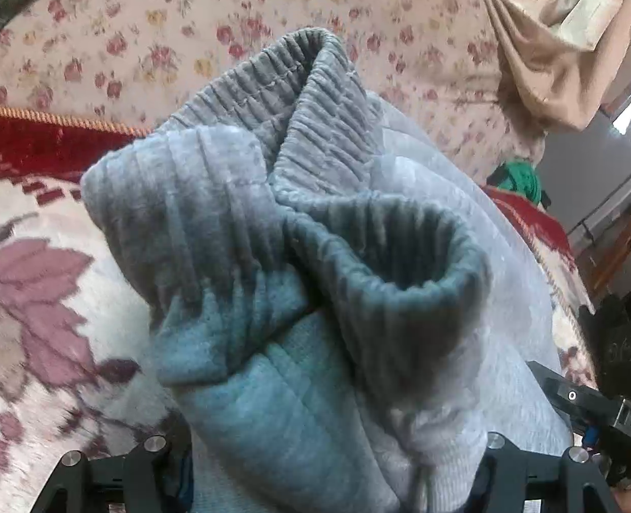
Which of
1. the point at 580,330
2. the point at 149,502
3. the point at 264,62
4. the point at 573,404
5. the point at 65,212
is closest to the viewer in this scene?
the point at 149,502

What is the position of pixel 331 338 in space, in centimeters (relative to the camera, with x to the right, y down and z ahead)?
(0.3, 1.7, 6.4)

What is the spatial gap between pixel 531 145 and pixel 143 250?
0.83 m

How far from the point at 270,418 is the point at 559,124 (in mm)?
742

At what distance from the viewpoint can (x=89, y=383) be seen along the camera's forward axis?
0.423 feet

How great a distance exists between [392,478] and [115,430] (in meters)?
0.15

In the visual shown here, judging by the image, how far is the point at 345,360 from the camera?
6.3 cm

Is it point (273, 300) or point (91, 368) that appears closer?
point (273, 300)

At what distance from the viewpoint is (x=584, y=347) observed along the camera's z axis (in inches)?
13.55

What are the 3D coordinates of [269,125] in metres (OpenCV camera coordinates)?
(-0.015, -0.042, 0.092)

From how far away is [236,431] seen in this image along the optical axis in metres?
0.05

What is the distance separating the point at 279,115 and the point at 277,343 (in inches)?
2.74

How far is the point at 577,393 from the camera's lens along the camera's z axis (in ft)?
0.40

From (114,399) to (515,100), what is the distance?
79.6 centimetres

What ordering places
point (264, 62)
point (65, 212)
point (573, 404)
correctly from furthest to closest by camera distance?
point (65, 212)
point (573, 404)
point (264, 62)

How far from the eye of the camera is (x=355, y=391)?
6.2 centimetres

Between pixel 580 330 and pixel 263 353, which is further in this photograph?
pixel 580 330

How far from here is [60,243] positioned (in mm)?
179

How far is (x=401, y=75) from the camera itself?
44.9 centimetres

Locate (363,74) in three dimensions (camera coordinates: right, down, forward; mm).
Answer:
(70, -280, 414)

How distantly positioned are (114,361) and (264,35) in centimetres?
39.2

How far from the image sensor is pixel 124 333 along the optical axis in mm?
162

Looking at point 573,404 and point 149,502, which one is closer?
point 149,502
